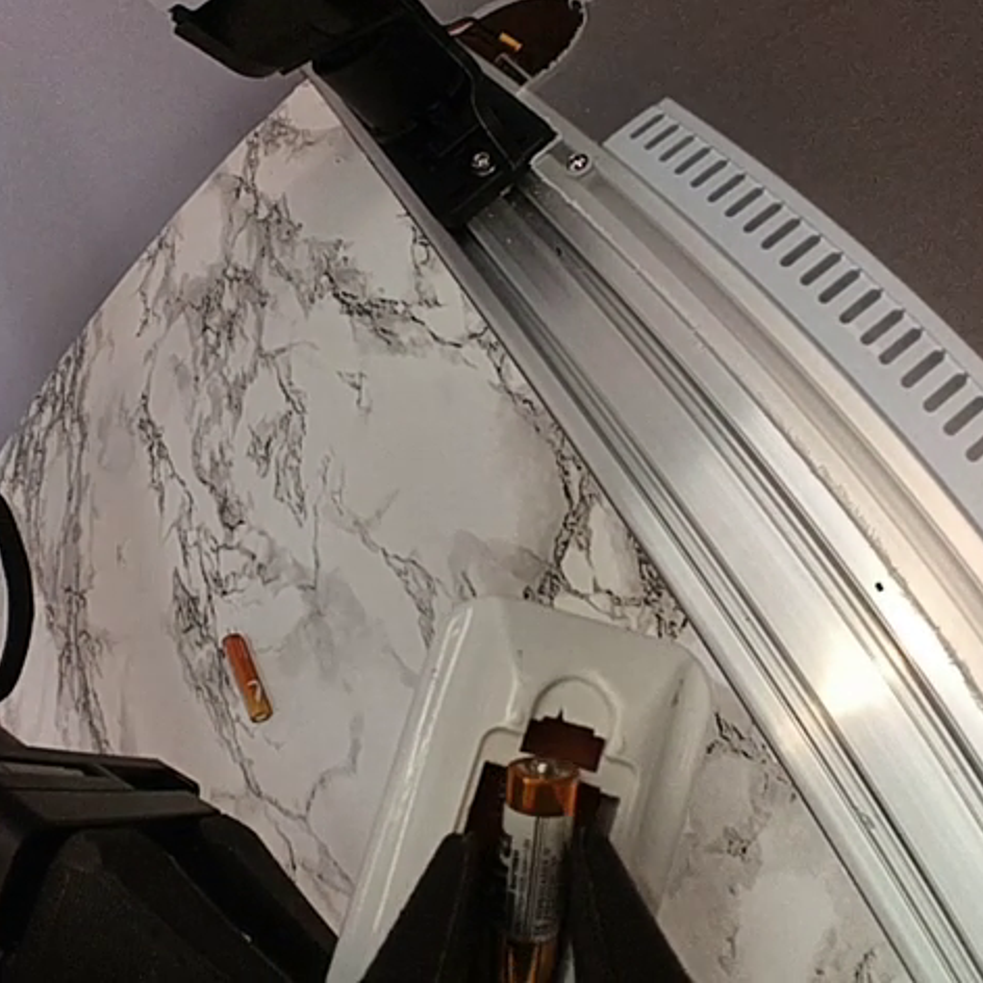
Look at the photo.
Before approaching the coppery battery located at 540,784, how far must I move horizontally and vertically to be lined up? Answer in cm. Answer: 0.2 cm to the right, then 1.7 cm up.
